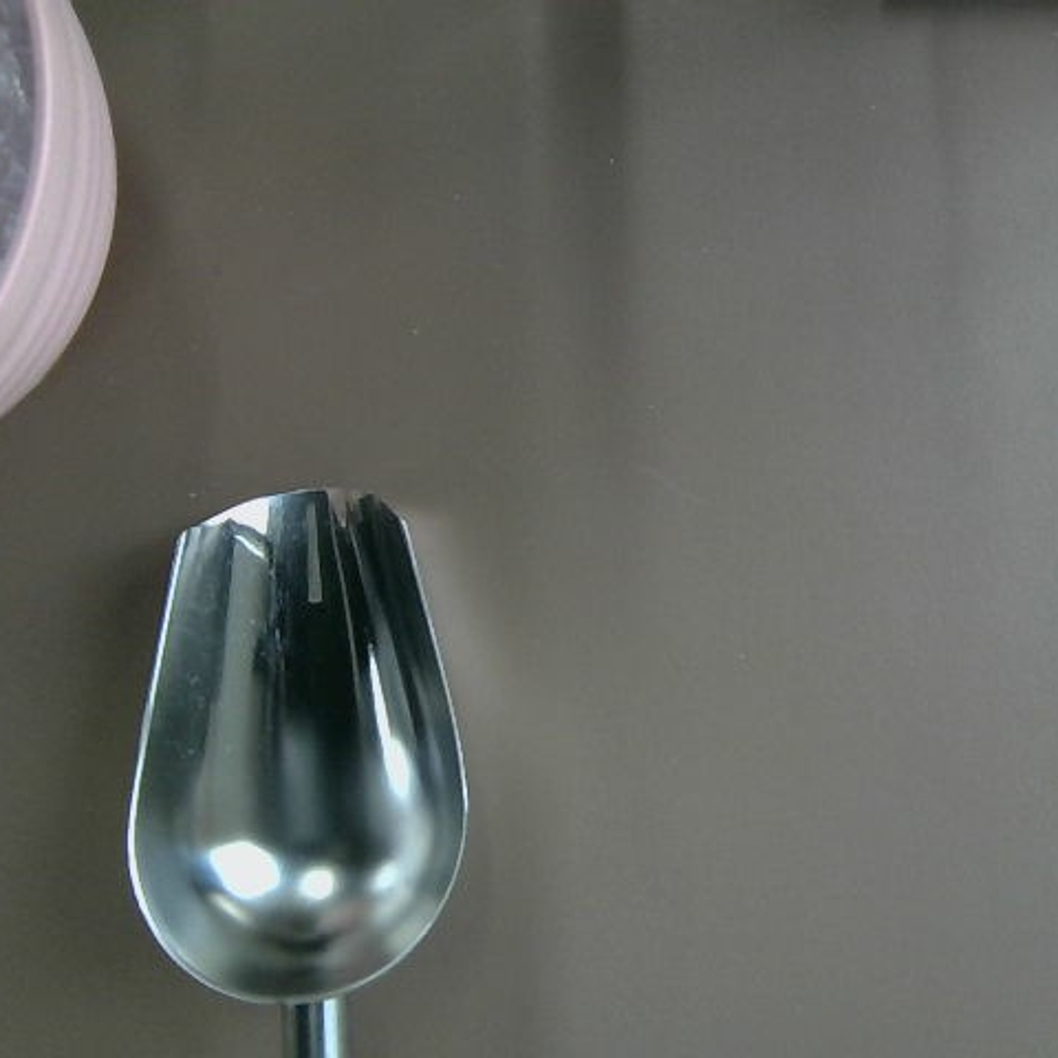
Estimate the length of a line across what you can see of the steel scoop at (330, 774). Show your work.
Physical size: about 9.5 cm
Edges: (135, 774), (463, 774)
Size in pixels = 463 - 135 = 328 px
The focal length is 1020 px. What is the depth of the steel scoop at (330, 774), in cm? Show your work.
Distance from the camera = focal length * physical size / size in pixels = 1020 * 9.5 / 328 = 29.5 cm
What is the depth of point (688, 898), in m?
0.325
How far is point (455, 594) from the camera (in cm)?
32.5
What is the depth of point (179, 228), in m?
0.325
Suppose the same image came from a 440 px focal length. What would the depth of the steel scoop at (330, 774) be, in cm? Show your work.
Distance from the camera = focal length * physical size / size in pixels = 440 * 9.5 / 328 = 12.7 cm
